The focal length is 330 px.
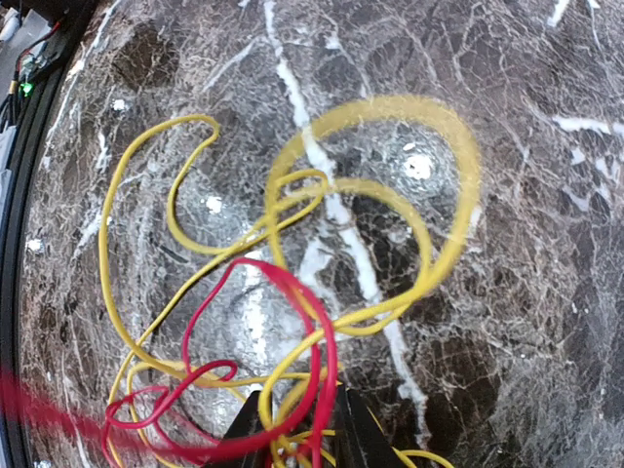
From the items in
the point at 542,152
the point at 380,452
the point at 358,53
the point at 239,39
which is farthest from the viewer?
the point at 239,39

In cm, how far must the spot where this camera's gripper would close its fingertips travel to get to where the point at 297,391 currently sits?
0.6

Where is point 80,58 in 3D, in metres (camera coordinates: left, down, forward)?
(0.186, -0.148, 0.210)

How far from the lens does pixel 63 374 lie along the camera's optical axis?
0.139 m

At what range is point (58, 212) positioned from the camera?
0.544 feet

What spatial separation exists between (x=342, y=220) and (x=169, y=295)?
75mm

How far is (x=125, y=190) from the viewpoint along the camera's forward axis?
0.484 feet

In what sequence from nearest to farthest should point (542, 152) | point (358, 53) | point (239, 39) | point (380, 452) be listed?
point (380, 452)
point (542, 152)
point (358, 53)
point (239, 39)

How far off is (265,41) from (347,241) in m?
0.105

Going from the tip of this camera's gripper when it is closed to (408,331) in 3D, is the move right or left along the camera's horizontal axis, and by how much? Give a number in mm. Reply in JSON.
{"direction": "right", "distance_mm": 32}

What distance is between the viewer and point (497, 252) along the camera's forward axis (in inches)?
3.65

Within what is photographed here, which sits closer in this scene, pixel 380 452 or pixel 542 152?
pixel 380 452

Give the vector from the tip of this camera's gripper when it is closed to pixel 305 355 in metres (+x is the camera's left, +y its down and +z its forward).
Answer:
(-0.001, -0.013, 0.010)

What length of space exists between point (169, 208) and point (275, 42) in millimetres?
91

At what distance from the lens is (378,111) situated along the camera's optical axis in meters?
0.115

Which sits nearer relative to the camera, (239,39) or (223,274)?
(223,274)

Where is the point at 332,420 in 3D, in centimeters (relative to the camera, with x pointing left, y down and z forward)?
(-0.9, 5.8, 9.3)

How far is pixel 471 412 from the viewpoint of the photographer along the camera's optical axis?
0.275 feet

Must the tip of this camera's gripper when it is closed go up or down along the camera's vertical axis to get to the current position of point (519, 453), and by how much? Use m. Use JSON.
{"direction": "down", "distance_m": 0.018}

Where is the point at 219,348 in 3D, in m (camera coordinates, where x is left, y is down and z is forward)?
(0.030, 0.041, 0.114)

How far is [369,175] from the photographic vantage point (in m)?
0.111

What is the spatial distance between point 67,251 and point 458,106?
20.2 cm

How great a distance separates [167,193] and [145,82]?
0.264 ft

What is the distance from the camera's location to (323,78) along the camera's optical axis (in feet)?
0.414

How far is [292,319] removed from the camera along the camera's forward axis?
10.9cm

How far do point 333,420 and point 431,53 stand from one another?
0.452ft

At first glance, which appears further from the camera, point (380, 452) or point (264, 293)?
point (264, 293)
